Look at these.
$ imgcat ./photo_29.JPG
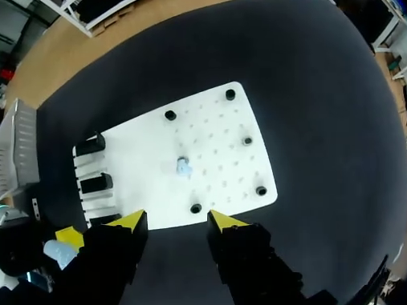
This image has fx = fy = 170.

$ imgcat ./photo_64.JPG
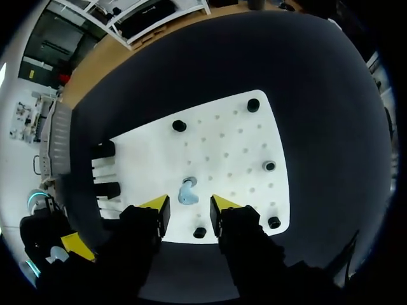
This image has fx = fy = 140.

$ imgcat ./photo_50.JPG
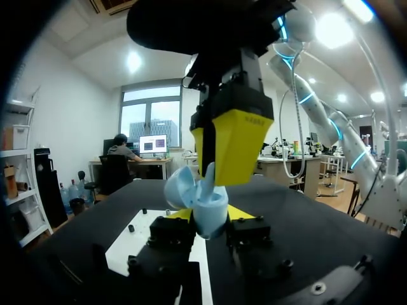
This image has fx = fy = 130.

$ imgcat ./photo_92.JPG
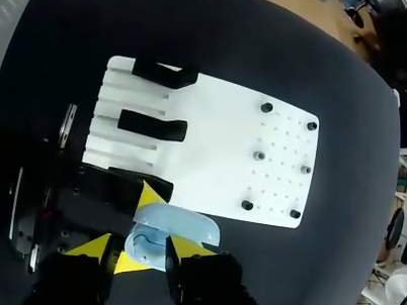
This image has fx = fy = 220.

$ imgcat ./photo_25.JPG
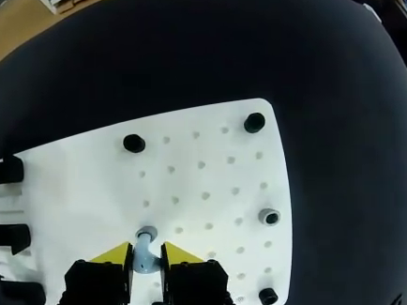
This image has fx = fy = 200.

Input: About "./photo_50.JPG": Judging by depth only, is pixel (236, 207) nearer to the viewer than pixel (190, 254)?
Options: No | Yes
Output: No
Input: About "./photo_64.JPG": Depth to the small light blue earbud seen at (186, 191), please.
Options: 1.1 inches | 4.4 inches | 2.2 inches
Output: 4.4 inches
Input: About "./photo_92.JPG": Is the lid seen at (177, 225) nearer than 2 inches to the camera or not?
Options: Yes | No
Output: No
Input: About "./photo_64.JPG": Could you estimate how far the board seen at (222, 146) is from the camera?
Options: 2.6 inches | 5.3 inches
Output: 5.3 inches
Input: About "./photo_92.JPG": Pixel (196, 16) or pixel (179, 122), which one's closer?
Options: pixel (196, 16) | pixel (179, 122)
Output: pixel (179, 122)
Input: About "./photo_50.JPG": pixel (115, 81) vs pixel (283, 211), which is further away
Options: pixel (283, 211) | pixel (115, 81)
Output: pixel (115, 81)
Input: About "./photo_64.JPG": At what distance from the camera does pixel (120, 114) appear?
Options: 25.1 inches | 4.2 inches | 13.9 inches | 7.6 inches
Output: 7.6 inches
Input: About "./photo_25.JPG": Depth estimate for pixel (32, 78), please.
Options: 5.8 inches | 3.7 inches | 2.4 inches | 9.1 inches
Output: 5.8 inches
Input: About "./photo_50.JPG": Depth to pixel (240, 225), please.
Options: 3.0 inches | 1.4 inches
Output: 3.0 inches
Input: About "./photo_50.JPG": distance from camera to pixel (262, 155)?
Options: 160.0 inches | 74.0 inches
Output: 74.0 inches
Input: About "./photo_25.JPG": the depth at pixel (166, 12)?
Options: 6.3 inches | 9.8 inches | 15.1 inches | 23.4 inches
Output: 6.3 inches
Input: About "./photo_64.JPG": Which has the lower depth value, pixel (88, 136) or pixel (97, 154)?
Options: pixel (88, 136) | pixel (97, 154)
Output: pixel (97, 154)
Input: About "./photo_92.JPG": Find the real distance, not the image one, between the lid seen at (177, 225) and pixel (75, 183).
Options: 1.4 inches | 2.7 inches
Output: 2.7 inches
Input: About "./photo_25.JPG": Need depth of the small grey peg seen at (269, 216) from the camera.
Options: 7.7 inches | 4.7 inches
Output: 4.7 inches
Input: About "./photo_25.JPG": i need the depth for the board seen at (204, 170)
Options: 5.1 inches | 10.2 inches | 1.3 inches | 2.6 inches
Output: 5.1 inches
